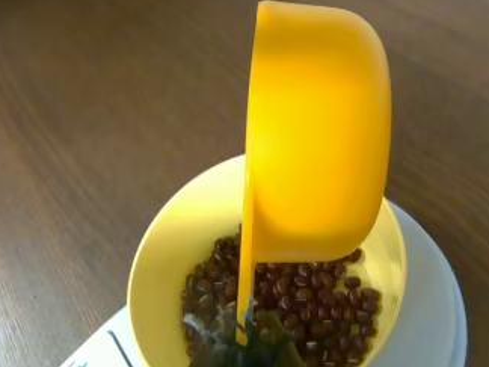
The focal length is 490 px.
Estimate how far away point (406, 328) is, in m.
0.216
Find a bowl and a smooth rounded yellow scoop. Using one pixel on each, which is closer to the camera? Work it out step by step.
Bowl: pixel (199, 216), depth ≈ 24.9 cm
Smooth rounded yellow scoop: pixel (320, 101), depth ≈ 9.5 cm
Depths: 9.5 < 24.9
Answer: smooth rounded yellow scoop
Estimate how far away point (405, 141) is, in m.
0.326
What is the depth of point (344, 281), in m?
0.233
